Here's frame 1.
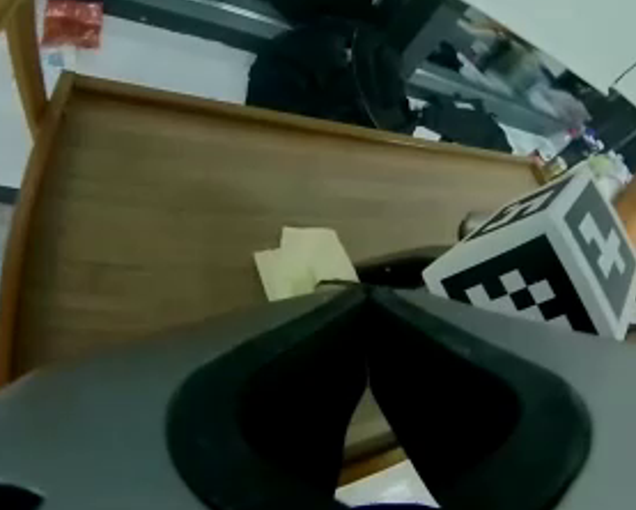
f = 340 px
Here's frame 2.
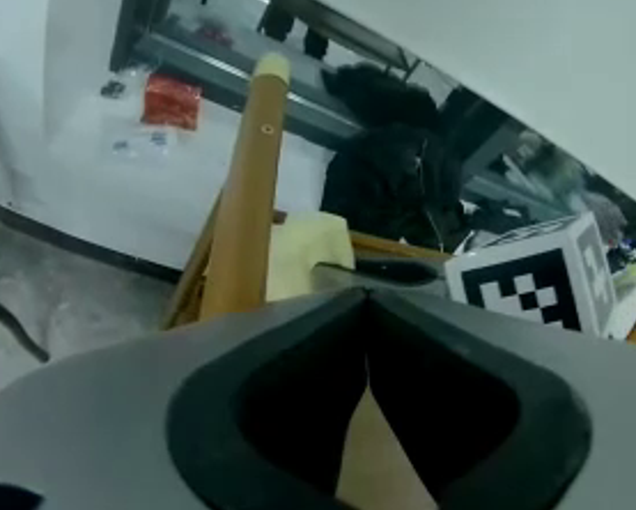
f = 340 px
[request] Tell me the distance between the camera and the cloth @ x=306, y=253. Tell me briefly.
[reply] Looks like 0.275 m.
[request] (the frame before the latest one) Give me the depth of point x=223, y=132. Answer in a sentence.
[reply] It's 0.284 m away.
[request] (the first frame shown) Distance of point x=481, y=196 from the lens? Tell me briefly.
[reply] About 0.418 m.
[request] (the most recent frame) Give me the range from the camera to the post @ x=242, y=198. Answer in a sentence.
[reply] The post @ x=242, y=198 sits about 0.170 m away.
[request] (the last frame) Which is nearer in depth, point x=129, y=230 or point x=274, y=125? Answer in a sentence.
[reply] Pretty sure it's point x=274, y=125.
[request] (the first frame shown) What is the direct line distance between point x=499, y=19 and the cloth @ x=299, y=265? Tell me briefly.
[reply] Best guess: 0.740 m.
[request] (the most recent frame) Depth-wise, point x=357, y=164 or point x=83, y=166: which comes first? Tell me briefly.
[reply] Point x=83, y=166.
